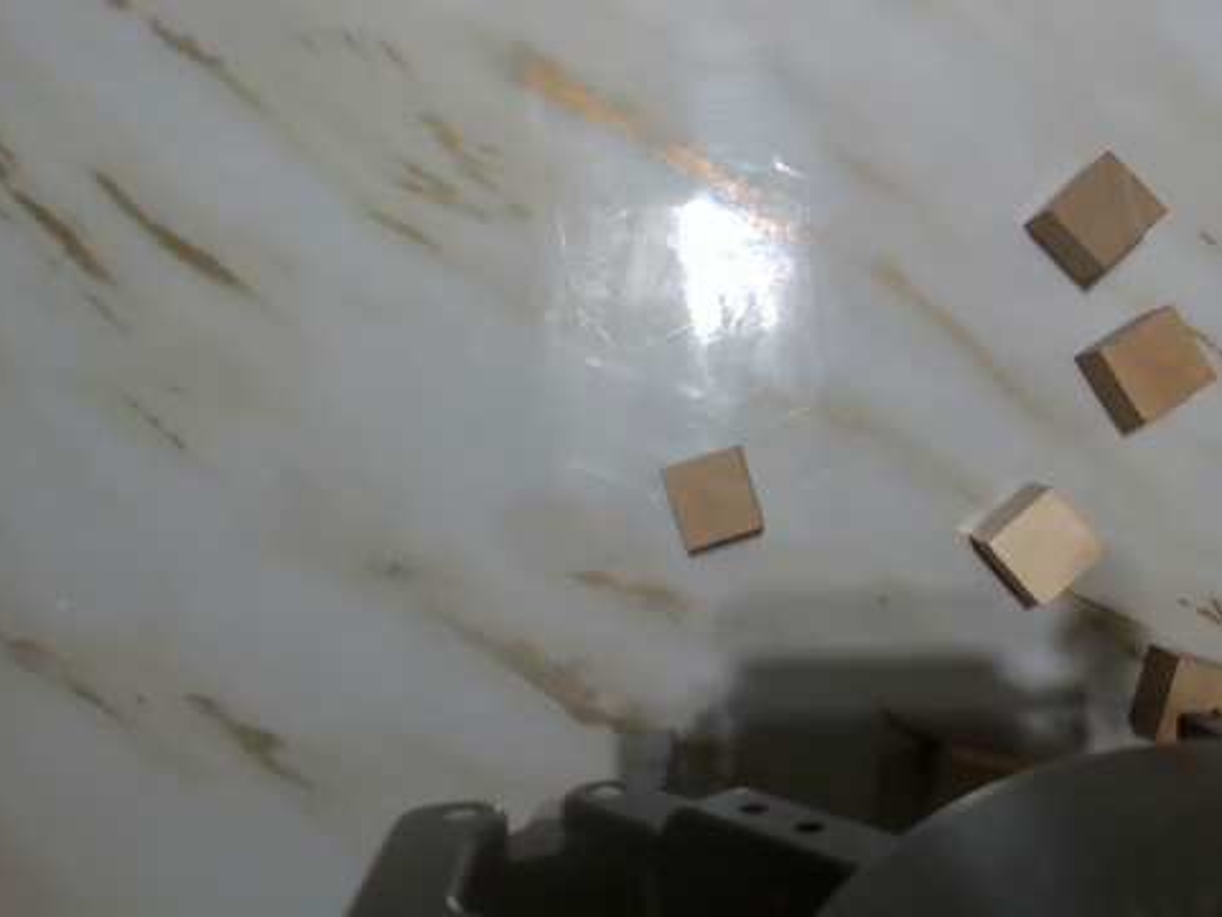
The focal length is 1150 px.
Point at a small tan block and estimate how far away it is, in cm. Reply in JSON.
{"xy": [716, 513], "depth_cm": 39.6}
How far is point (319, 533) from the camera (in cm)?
42.4
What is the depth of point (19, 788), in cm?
42.5
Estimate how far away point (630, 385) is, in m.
0.423
